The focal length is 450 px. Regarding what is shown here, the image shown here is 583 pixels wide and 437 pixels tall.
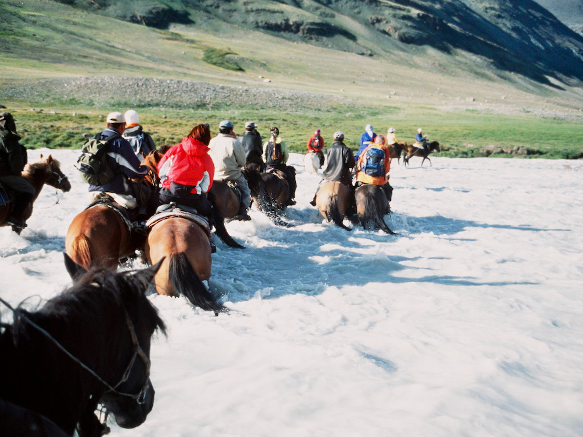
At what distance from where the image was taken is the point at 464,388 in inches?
134

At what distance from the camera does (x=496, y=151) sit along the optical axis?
2584cm

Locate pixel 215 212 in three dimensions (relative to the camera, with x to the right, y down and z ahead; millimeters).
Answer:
(-1206, -94, 7211)

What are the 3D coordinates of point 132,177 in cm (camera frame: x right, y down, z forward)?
(-189, -49, 542)

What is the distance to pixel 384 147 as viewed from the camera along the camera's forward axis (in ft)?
30.3

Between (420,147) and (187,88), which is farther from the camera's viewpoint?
(187,88)

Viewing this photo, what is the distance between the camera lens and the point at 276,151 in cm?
1012

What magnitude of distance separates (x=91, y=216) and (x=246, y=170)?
14.4ft

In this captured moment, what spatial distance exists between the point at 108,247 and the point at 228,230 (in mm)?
3516

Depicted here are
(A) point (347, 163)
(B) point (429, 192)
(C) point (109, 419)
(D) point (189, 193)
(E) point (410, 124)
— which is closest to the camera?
(C) point (109, 419)

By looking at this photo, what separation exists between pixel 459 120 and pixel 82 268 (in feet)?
169

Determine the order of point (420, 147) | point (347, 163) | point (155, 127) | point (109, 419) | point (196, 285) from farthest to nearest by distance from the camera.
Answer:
point (155, 127)
point (420, 147)
point (347, 163)
point (196, 285)
point (109, 419)

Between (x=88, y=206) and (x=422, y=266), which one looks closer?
(x=88, y=206)

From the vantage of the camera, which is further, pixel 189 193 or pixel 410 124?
pixel 410 124

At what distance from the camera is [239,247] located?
7433mm

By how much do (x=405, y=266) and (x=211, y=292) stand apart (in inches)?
124

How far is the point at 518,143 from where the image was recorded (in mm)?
29427

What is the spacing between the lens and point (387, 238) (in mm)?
8541

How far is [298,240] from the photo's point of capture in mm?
8288

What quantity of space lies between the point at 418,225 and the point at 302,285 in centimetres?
484

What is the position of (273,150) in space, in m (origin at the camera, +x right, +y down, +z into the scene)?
(-0.41, -1.52, 10.12)

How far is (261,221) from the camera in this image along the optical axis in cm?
893

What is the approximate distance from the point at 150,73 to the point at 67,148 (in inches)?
1923
